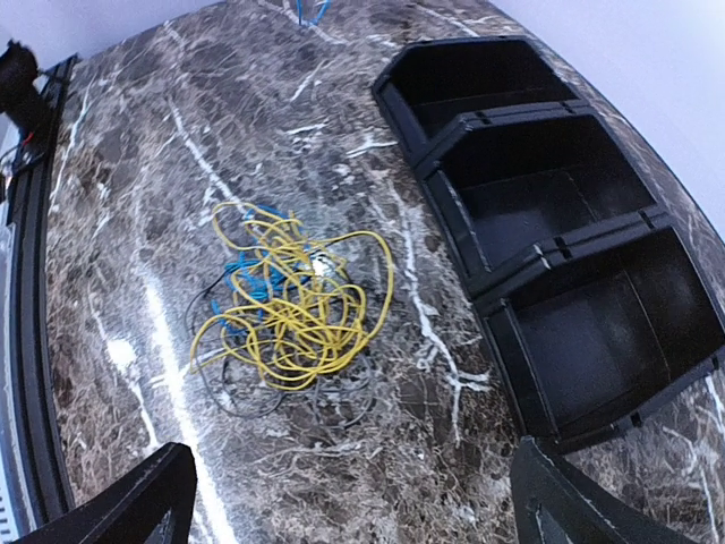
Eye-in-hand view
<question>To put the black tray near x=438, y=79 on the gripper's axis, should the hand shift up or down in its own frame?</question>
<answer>Up.</answer>
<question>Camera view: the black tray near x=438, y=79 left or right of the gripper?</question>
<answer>Right!</answer>
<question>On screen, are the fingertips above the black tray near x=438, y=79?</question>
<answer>No.</answer>
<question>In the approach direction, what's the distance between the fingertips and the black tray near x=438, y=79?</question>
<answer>Roughly 354 mm.</answer>
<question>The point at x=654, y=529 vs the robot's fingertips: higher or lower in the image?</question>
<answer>Lower.</answer>
